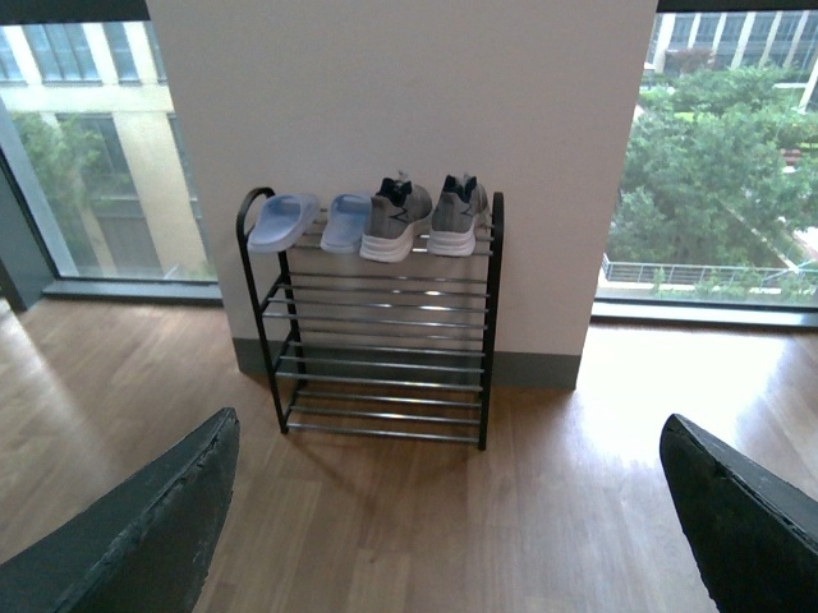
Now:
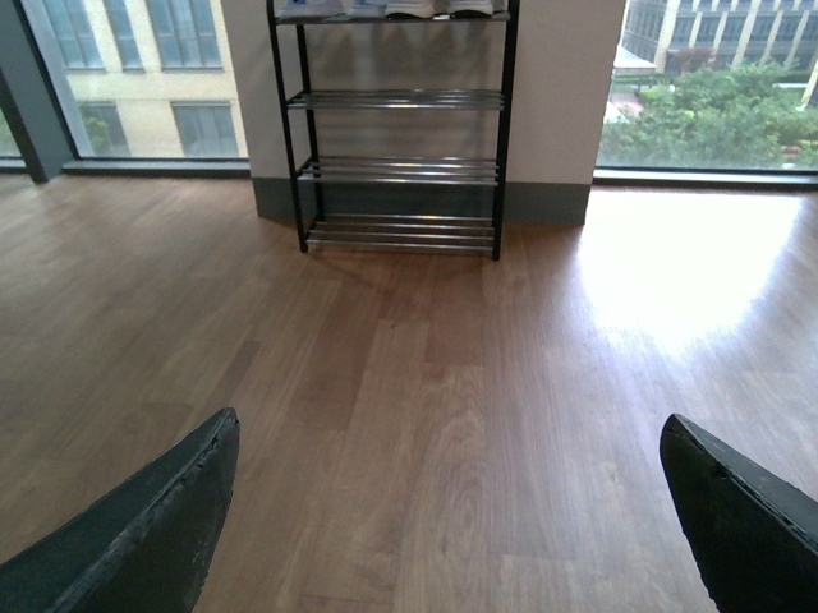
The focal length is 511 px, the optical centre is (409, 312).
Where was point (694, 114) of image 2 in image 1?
[693, 120]
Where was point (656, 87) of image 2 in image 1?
[655, 88]
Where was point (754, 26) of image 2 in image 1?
[754, 25]
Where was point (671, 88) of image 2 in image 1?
[670, 90]
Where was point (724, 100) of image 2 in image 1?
[723, 103]
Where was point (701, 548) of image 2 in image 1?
on the gripper
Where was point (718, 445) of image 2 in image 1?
on the gripper
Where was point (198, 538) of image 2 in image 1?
on the gripper
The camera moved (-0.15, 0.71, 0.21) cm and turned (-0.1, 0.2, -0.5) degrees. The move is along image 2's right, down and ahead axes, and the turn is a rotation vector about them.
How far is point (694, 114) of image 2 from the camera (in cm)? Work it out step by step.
In image 1: (693, 120)
Lens distortion: small
Corrected for the turn = (693, 120) rotated by (0.1, -0.2, 0.5) degrees = (693, 122)
Shift in y = 122 − 114 = 8 px, too small to triangulate
Depth ≈ 154.5 cm
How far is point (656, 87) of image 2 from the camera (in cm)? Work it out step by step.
In image 1: (655, 88)
Lens distortion: small
Corrected for the turn = (655, 88) rotated by (0.1, -0.2, 0.5) degrees = (655, 89)
Shift in y = 89 − 87 = 2 px, too small to triangulate
Depth ≈ 151.8 cm
